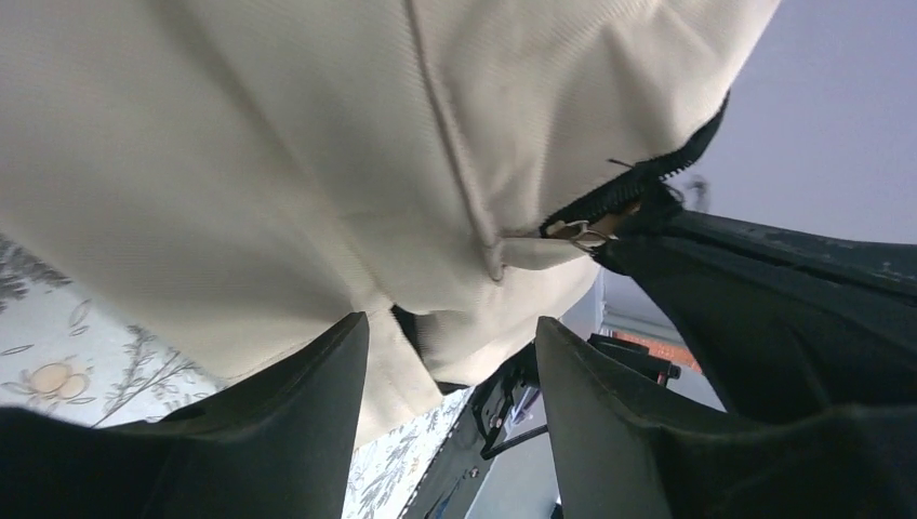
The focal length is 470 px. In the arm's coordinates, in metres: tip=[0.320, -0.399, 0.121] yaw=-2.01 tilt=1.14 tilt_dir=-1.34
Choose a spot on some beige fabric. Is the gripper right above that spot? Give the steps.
Beige fabric: at (284, 159)
Spot straight below the gripper: (454, 323)
Offset right in the image ≈ -0.051 m
Offset up in the image ≈ 0.054 m
Image right, in the arm's axes = (cos(yaw), sin(yaw)) = (cos(-2.01), sin(-2.01)) = (-0.425, -0.905)
Image up, in the arm's axes = (-sin(yaw), cos(yaw)) = (0.905, -0.425)
Move = offset right × image right + offset up × image up = -0.051 × (-0.425, -0.905) + 0.054 × (0.905, -0.425) = (0.071, 0.023) m
Goal = tip + move = (0.320, -0.399) + (0.071, 0.023) = (0.391, -0.376) m
Length of the move = √(0.071² + 0.023²) = 0.075 m
Lined up (within 0.02 m)? 0.075 ≥ 0.02, so no
